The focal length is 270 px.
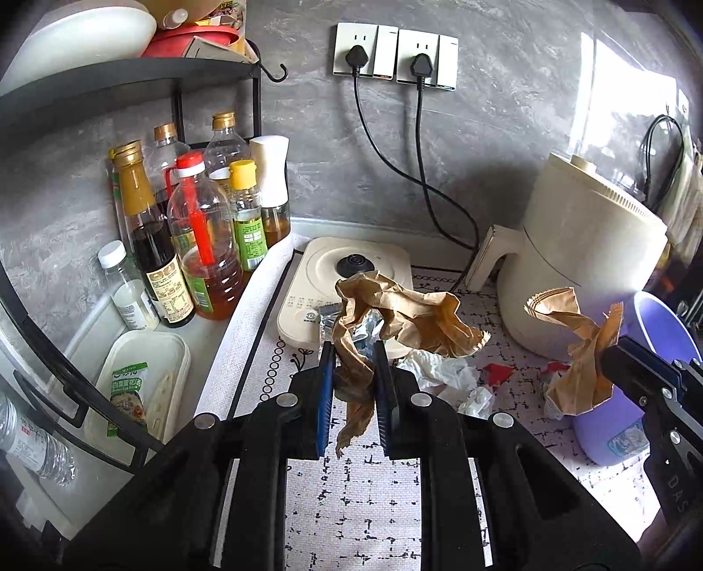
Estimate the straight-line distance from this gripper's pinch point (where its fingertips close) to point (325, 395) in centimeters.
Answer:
4.7

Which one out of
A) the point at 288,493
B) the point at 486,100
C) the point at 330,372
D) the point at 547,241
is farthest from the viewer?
the point at 486,100

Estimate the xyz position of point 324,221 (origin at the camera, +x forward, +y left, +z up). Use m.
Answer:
(0.466, 0.046, 0.105)

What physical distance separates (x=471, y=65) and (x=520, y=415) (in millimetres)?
479

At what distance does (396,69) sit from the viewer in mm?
294

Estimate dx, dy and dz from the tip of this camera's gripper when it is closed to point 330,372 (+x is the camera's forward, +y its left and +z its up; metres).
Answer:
(-0.032, 0.007, 0.000)

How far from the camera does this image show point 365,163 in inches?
15.59

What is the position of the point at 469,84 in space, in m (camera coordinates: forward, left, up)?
(0.293, -0.174, 0.290)

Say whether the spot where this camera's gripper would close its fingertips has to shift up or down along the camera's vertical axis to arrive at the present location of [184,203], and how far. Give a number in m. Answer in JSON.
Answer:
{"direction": "up", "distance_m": 0.119}

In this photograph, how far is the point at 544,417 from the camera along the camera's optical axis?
243 mm

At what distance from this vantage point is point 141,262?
0.25 m

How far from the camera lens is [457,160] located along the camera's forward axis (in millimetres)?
373

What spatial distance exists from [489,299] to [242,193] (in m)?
0.41

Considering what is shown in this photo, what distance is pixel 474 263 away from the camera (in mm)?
372

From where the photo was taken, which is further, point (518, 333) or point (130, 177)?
point (518, 333)

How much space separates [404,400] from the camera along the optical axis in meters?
0.08

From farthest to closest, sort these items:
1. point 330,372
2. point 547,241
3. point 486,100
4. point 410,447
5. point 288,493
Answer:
point 486,100
point 547,241
point 288,493
point 330,372
point 410,447

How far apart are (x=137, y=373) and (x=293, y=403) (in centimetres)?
27.5

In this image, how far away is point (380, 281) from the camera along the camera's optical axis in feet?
0.39

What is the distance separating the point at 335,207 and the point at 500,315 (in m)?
0.33

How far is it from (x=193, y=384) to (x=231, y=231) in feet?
0.62

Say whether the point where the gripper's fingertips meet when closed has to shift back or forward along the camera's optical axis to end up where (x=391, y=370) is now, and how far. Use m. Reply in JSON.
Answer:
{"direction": "back", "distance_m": 0.033}

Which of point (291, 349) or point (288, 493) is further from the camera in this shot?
point (291, 349)

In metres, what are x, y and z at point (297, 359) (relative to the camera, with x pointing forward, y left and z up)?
(0.307, 0.063, -0.092)

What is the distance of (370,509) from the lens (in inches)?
7.04

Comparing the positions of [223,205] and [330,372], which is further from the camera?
[223,205]

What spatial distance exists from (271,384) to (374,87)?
0.42 meters
